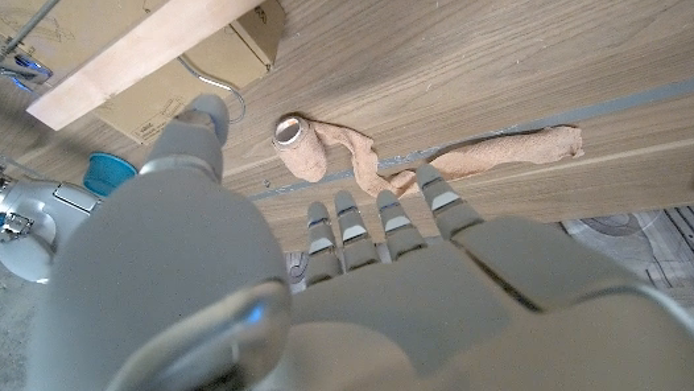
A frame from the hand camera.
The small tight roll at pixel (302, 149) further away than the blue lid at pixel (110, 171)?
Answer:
no
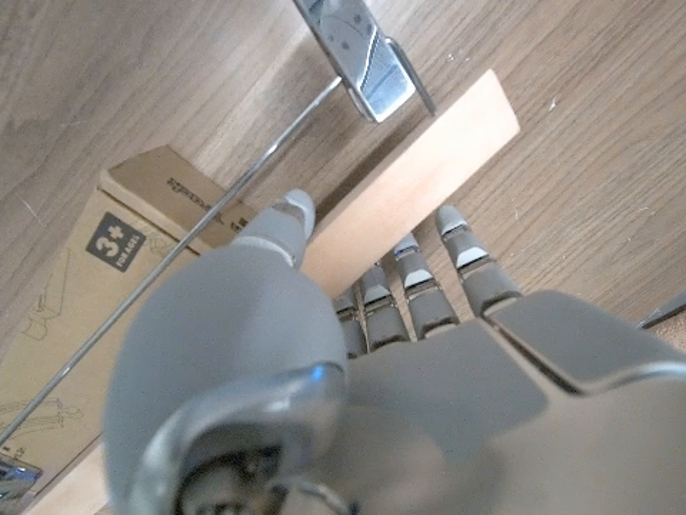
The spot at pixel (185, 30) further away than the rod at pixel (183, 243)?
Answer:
yes
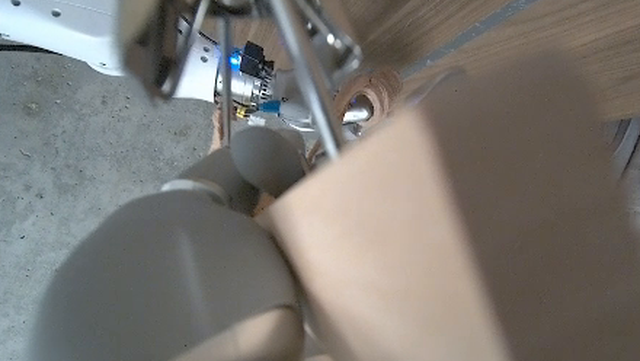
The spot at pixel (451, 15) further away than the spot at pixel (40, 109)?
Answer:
no
